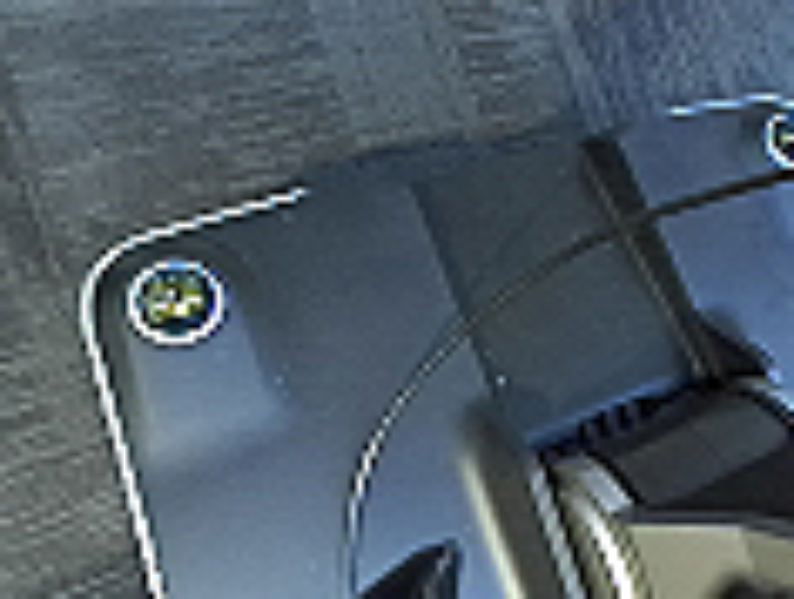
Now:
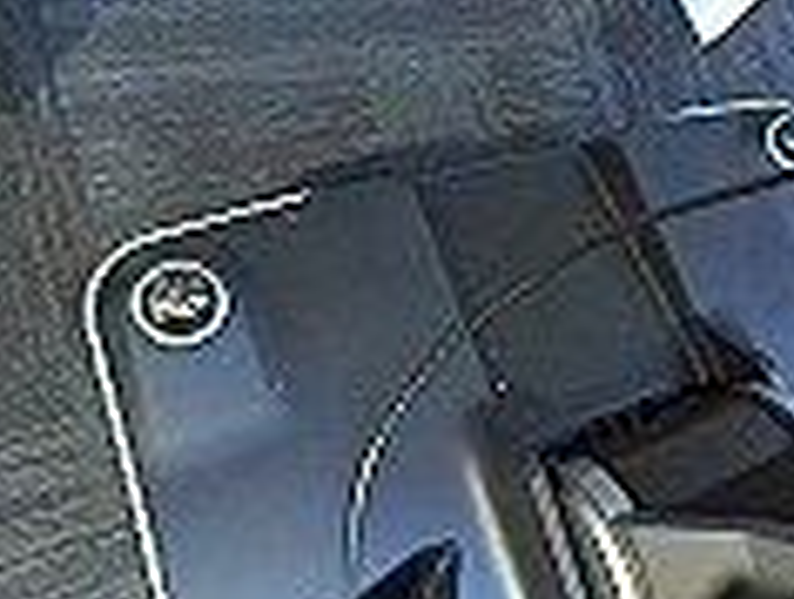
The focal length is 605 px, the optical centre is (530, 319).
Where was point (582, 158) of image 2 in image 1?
[580, 157]
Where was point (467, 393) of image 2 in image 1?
[466, 392]
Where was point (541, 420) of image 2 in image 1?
[540, 418]
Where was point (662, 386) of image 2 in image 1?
[661, 383]
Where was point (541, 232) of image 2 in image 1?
[535, 230]
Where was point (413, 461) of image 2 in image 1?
[413, 459]
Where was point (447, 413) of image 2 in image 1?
[448, 415]
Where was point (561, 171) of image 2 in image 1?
[554, 169]
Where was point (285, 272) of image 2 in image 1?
[282, 278]
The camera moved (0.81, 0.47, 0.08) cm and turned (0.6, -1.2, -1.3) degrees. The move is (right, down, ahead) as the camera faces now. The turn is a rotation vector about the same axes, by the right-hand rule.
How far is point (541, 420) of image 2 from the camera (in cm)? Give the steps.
Same point in image 1: (540, 418)
Lens distortion: small
Without the rotation = (540, 418) rotated by (-0.6, 1.2, 1.3) degrees = (550, 425)
Shift in x = 550 − 541 = 9 px, too small to triangulate
Depth by eye ≈ 46.0 cm
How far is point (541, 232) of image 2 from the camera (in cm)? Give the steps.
Same point in image 1: (535, 230)
Lens distortion: small
Without the rotation = (535, 230) rotated by (-0.6, 1.2, 1.3) degrees = (550, 237)
Shift in x = 550 − 541 = 9 px, too small to triangulate
Depth by eye ≈ 52.5 cm
